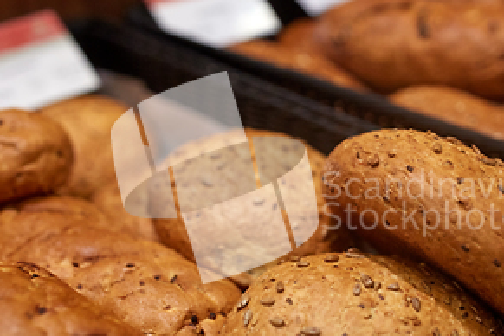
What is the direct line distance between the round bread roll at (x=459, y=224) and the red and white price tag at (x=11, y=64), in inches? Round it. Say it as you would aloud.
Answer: fifteen inches
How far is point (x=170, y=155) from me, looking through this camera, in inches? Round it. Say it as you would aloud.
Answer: seventeen inches
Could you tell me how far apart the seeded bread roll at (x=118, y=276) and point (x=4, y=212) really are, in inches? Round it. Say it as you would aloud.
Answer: three inches
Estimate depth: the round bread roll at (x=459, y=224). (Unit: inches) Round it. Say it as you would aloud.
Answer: thirteen inches
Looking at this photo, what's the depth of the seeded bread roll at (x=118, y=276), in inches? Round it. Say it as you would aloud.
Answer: fifteen inches
